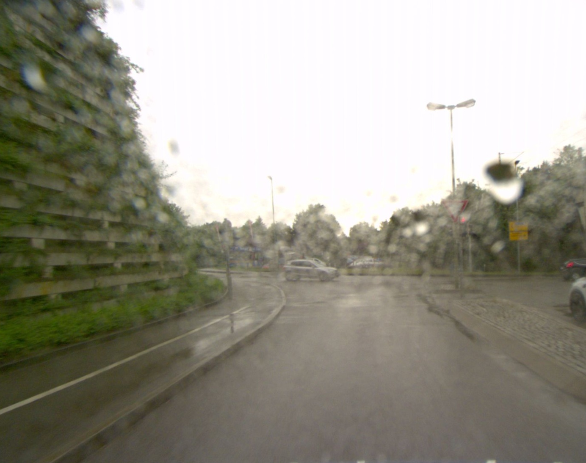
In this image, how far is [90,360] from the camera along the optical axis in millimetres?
7244

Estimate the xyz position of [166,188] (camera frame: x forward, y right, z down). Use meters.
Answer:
(17.48, -4.94, -1.65)

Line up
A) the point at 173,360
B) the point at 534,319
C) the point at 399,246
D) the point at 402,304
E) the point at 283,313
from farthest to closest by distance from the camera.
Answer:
1. the point at 399,246
2. the point at 402,304
3. the point at 283,313
4. the point at 534,319
5. the point at 173,360

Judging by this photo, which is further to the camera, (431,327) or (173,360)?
(431,327)

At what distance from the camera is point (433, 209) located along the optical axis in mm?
48636

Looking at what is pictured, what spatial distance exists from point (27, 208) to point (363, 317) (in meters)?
8.18

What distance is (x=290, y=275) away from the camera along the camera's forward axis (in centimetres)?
2812

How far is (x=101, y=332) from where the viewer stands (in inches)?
343

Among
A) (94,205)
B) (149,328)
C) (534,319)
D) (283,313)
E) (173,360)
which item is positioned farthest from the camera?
(283,313)

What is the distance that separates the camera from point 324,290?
20.1 m

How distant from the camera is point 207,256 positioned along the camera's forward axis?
266ft

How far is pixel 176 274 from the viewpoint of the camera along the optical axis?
1441cm

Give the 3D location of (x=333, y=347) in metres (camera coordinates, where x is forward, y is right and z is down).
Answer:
(7.42, 0.86, 2.31)

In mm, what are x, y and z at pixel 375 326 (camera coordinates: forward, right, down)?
(9490, 2193, 2458)

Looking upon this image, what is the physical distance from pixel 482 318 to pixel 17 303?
9830 mm

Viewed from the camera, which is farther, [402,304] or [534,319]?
[402,304]

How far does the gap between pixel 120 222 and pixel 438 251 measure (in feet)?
109

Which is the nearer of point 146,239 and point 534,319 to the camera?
point 534,319

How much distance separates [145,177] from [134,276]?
4993 mm

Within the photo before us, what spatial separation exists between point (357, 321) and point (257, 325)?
2.67m

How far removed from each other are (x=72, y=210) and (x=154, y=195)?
18.6 feet

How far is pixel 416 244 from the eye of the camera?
45644 millimetres

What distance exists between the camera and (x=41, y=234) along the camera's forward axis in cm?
924
